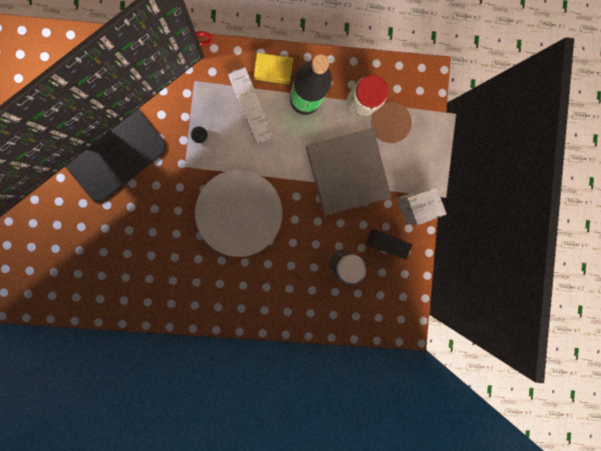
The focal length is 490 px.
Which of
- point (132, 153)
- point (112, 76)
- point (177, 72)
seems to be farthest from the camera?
point (132, 153)

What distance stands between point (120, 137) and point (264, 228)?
403 mm

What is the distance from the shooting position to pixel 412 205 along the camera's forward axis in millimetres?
1118

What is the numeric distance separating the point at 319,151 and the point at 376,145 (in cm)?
13.7

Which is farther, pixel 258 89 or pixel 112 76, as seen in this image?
pixel 258 89

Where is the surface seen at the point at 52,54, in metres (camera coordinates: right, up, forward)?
(-0.586, 0.403, 1.127)

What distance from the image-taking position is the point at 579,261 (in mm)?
1984

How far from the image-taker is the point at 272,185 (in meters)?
1.183

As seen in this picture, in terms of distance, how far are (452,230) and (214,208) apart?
32.36 inches

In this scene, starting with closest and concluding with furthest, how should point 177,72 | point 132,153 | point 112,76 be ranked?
1. point 112,76
2. point 177,72
3. point 132,153

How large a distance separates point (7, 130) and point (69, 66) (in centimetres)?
14.1

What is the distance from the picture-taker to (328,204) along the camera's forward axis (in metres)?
1.162

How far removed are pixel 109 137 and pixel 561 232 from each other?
67.86 inches

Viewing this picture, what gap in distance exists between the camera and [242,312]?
1190mm

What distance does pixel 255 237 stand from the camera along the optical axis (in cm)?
117.7

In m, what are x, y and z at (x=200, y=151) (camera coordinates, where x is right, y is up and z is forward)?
(-0.240, 0.178, 1.165)

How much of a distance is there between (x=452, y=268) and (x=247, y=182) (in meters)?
0.771

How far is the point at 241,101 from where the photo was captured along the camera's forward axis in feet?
3.713

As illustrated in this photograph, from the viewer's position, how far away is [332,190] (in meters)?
1.161

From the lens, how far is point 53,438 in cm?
64.9

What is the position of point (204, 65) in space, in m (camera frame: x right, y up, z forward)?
(-0.229, 0.384, 1.158)
